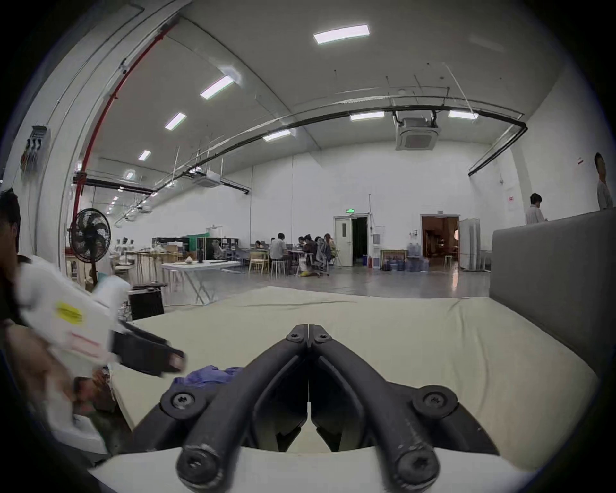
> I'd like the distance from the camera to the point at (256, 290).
150.9 cm.
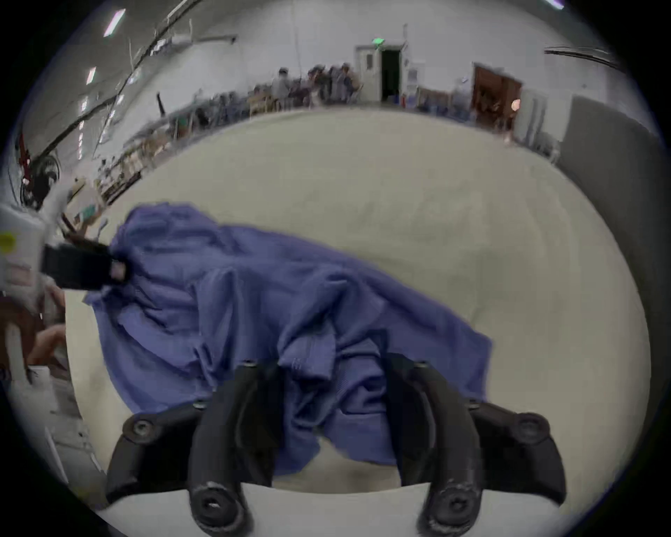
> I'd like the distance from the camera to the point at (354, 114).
63.1 cm.
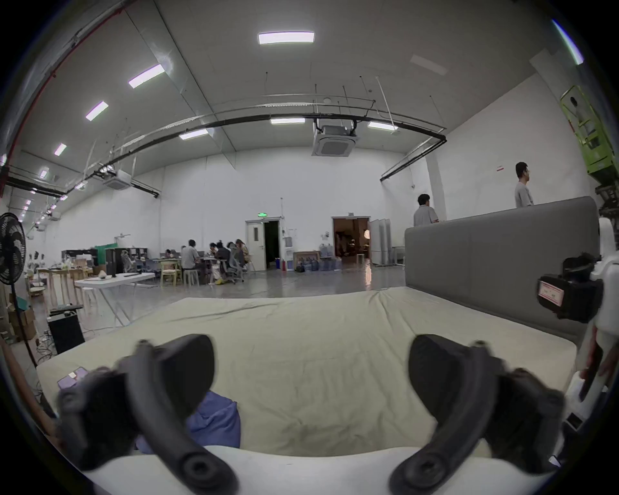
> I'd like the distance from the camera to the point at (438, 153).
636.2 cm.
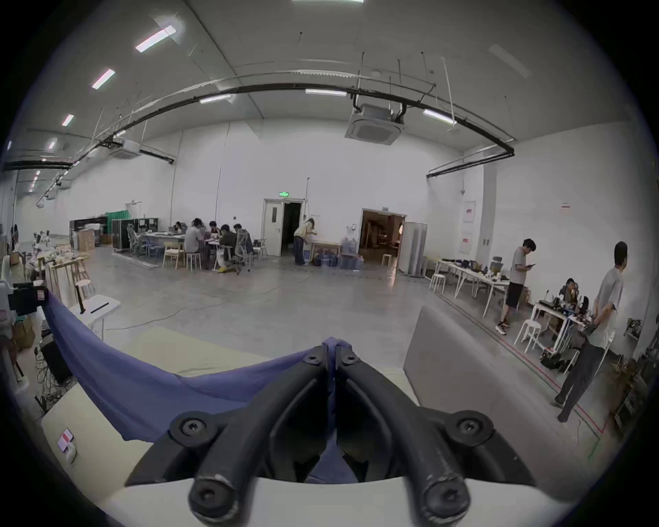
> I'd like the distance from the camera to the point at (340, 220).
680.8 cm.
